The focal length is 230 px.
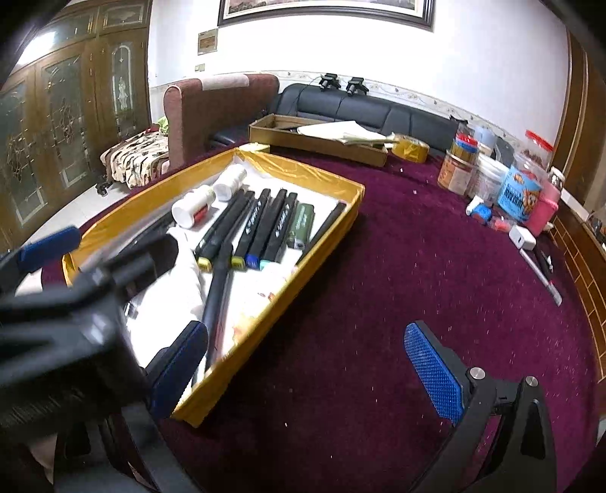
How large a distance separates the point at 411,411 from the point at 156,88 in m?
3.65

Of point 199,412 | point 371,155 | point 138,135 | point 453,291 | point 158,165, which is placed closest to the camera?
point 199,412

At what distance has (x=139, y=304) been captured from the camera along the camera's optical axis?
0.18 metres

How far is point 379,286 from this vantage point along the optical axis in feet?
0.75

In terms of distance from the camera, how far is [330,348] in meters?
0.18

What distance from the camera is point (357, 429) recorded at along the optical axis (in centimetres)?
12.8

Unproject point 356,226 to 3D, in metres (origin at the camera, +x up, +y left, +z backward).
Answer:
(0.040, -0.068, -0.299)

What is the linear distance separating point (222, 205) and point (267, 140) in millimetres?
242

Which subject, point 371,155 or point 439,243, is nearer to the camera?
point 439,243

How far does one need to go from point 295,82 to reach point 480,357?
207.6 cm

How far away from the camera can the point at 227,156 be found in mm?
348

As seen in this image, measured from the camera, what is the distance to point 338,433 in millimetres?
126

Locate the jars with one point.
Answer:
[519, 193]

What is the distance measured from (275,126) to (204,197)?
0.45m

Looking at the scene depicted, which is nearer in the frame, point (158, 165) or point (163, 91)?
point (158, 165)

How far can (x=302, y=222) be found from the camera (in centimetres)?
26.9

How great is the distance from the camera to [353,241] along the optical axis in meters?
0.28

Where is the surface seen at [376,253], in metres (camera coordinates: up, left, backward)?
(0.004, -0.084, -0.265)
